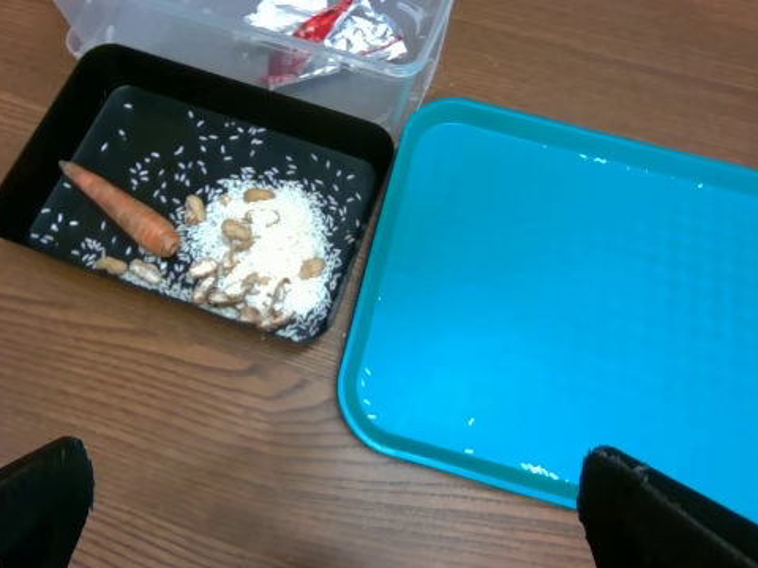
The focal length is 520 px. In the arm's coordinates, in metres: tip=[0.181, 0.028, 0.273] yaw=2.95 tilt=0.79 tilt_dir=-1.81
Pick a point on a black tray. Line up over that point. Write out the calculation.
Black tray: at (180, 97)
Spot straight below the gripper: (316, 462)
Gap right in the picture ≈ -0.124 m
Gap up in the picture ≈ 0.300 m
Picture right, in the arm's axes = (cos(yaw), sin(yaw)) = (cos(2.95), sin(2.95)) = (-0.982, 0.190)
Picture up, in the arm's axes = (-sin(yaw), cos(yaw)) = (-0.190, -0.982)
Move = gap right · picture right + gap up · picture up = -0.124 · (-0.982, 0.190) + 0.300 · (-0.190, -0.982) = (0.065, -0.318) m
New position = tip + move = (0.181, 0.028) + (0.065, -0.318) = (0.246, -0.290) m
Length of the move = √(0.065² + (-0.318)²) = 0.325 m
Lined up to begin with (within 0.02 m)? 0.325 ≥ 0.02, so no
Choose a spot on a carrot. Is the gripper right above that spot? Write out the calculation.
Carrot: at (144, 226)
Spot straight below the gripper: (316, 462)
Gap right in the picture ≈ -0.135 m
Gap up in the picture ≈ 0.170 m
Picture right, in the arm's axes = (cos(yaw), sin(yaw)) = (cos(2.95), sin(2.95)) = (-0.982, 0.190)
Picture up, in the arm's axes = (-sin(yaw), cos(yaw)) = (-0.190, -0.982)
Move = gap right · picture right + gap up · picture up = -0.135 · (-0.982, 0.190) + 0.170 · (-0.190, -0.982) = (0.100, -0.193) m
New position = tip + move = (0.181, 0.028) + (0.100, -0.193) = (0.281, -0.165) m
Length of the move = √(0.100² + (-0.193)²) = 0.217 m
Lined up (within 0.02 m)? 0.217 ≥ 0.02, so no
